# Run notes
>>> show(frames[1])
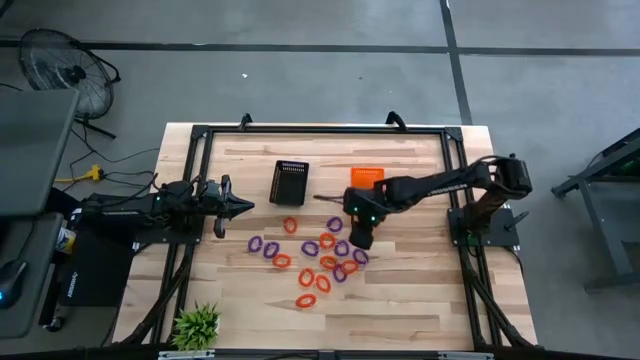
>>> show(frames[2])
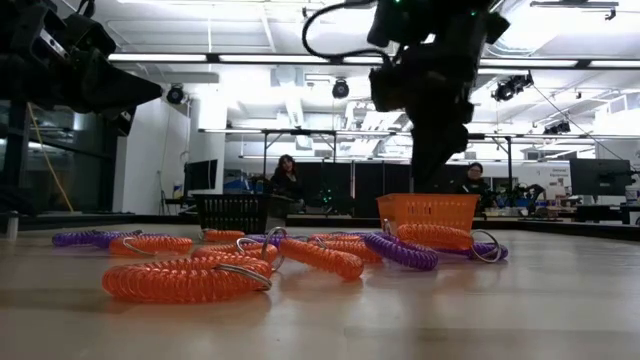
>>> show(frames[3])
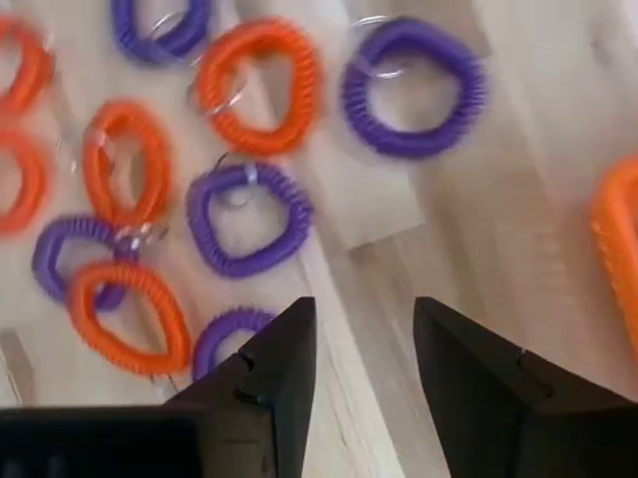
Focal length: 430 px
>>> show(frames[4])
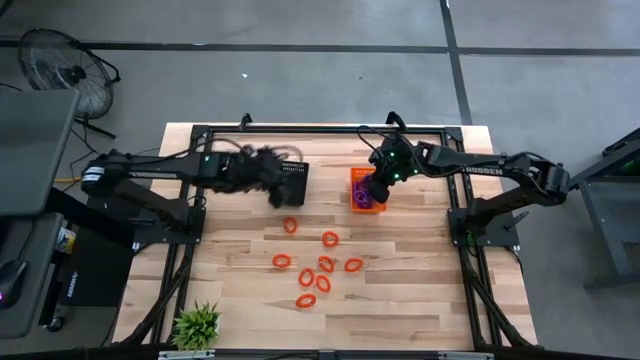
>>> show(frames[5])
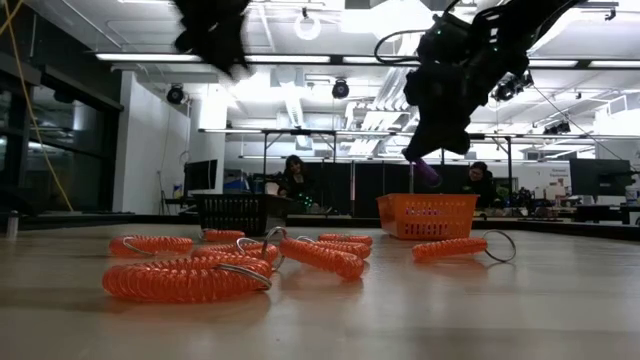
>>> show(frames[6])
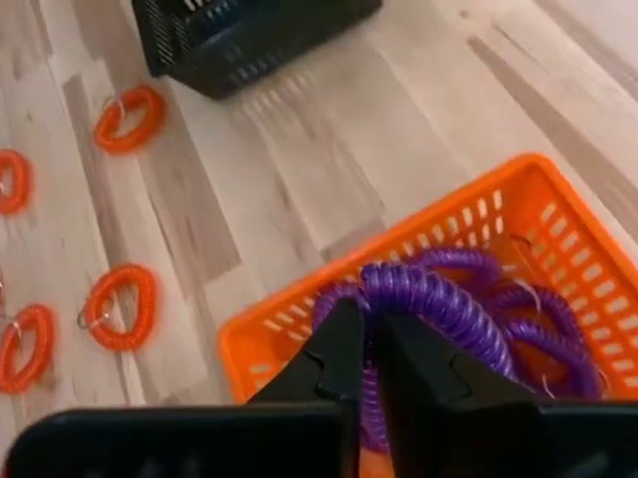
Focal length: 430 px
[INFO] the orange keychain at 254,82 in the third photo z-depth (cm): 18.0
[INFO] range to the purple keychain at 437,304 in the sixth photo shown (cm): 9.9
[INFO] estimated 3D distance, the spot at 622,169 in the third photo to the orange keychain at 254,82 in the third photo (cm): 13.6
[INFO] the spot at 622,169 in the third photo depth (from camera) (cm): 10.0
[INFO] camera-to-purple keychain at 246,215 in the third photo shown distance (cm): 18.7
